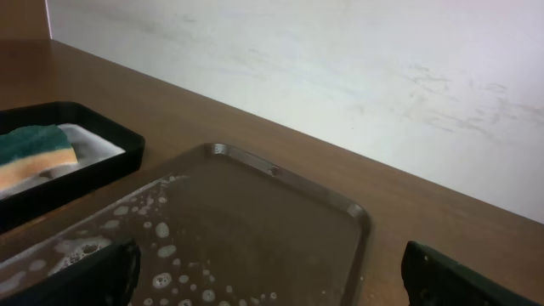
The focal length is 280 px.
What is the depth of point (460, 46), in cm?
48.1
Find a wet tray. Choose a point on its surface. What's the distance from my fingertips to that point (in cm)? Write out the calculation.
Where the fingertips would meet: pixel (268, 253), depth ~ 9.5 cm
Wet tray: pixel (250, 237), depth ~ 33.2 cm
Forward = object depth - fingertip depth = 33.2 - 9.5 = 23.7 cm
Right of the fingertips ~ -2.3 cm
Down from the fingertips ~ 6.8 cm
Distance = sqrt(forward**2 + right**2 + down**2) = sqrt(23.7**2 + (-2.3)**2 + 6.8**2) = 24.8 cm
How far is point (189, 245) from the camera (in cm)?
30.2
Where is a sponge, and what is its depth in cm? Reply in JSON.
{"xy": [36, 150], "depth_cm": 34.5}
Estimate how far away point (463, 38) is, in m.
0.476
